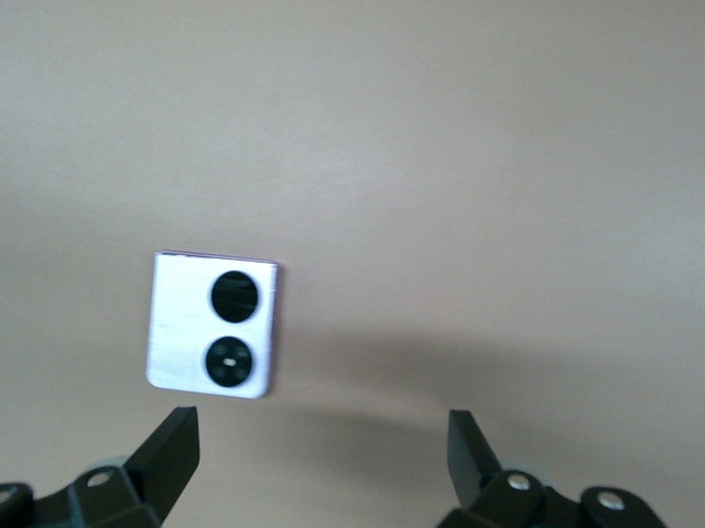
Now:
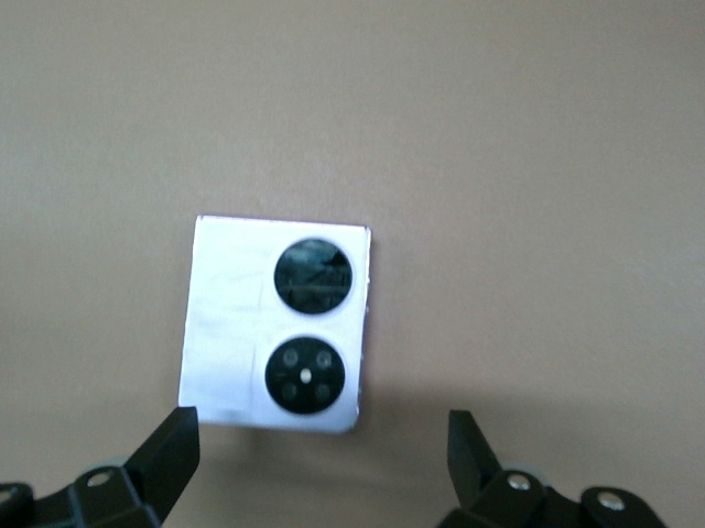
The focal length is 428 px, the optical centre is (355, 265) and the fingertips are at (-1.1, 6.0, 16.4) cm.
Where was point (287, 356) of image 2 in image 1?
[217, 349]
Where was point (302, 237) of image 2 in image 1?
[229, 270]
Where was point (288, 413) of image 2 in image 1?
[218, 385]
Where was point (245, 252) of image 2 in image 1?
[190, 278]
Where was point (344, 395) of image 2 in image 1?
[254, 375]
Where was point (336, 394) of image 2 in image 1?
[249, 374]
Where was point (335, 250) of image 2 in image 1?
[249, 280]
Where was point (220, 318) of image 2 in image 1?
[174, 322]
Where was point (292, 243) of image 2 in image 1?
[222, 274]
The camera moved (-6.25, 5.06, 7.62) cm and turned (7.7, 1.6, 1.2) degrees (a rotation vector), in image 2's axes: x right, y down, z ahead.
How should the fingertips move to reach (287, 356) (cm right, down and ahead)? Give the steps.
Same point in image 1: (217, 349)
Lens distortion: small
Corrected for the turn = (217, 349) rotated by (-7.7, -1.6, -1.2) degrees = (201, 415)
Parallax in x = 201 − 287 = -86 px
Pixels from centre = 201 − 355 = -154 px
Depth = (focal length × move right − pixels from centre × move ahead) ÷ parallax = (428 × (-6.25) − (-154) × 7.62) ÷ (-86) = (-2675 − (-1173.48)) ÷ (-86) = -1501.52 ÷ (-86) = 17.5 cm
Right of the camera = (x − centre x) × depth ÷ focal length = (287 − 355) × 17.5 ÷ 428 = -2.8 cm
Down from the camera = (y − centre y) × depth ÷ focal length = (356 − 265) × 17.5 ÷ 428 = 3.7 cm
Offset = (right, down, depth) − fingertips = (-2.8, 3.7, 17.5) − (-1.1, 6.0, 16.4) = (-1.7, -2.3, 1.1) cm
Between the fingers? no
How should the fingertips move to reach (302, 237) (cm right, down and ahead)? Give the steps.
Same point in image 1: (229, 270)
Lens distortion: small
Corrected for the turn = (229, 270) rotated by (-7.7, -1.6, -1.2) degrees = (215, 331)
Parallax in y = 331 − 237 = 94 px
Pixels from centre = 331 − 265 = 66 px
Depth = (focal length × move down − pixels from centre × move ahead) ÷ parallax = (428 × 5.06 − 66 × 7.62) ÷ 94 = (2165.68 − 502.92) ÷ 94 = 1662.76 ÷ 94 = 17.7 cm
Right of the camera = (x − centre x) × depth ÷ focal length = (302 − 355) × 17.7 ÷ 428 = -2.2 cm
Down from the camera = (y − centre y) × depth ÷ focal length = (237 − 265) × 17.7 ÷ 428 = -1.2 cm
Offset = (right, down, depth) − fingertips = (-2.2, -1.2, 17.7) − (-1.1, 6.0, 16.4) = (-1.1, -7.2, 1.3) cm
Between the fingers? no
